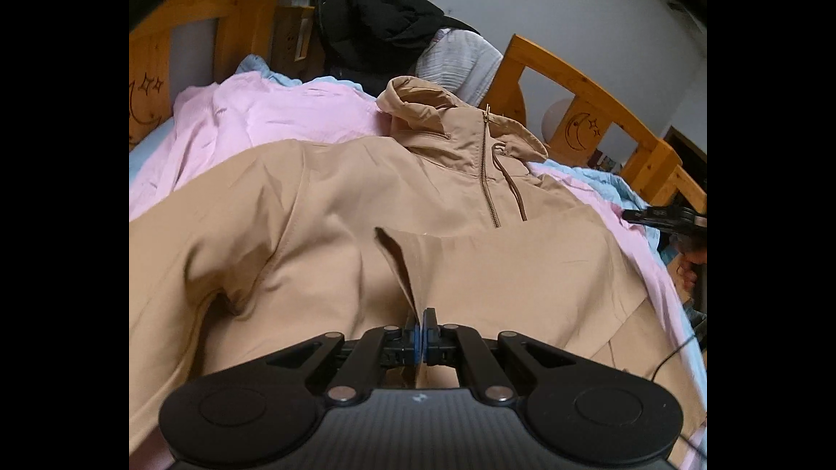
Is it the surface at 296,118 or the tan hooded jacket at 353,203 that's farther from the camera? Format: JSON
{"answer": "surface at 296,118"}
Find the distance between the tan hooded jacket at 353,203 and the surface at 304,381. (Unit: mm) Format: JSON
{"answer_mm": 171}
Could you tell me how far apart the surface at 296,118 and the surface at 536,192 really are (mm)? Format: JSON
{"answer_mm": 359}
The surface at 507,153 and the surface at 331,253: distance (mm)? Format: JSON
{"answer_mm": 351}
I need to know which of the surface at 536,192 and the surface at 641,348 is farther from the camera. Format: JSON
{"answer": "surface at 536,192"}
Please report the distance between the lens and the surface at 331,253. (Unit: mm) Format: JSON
{"answer_mm": 180}
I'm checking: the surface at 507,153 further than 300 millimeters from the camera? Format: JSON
{"answer": true}
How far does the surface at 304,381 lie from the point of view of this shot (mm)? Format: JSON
{"answer_mm": 61}
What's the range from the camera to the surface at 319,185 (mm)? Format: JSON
{"answer_mm": 192}
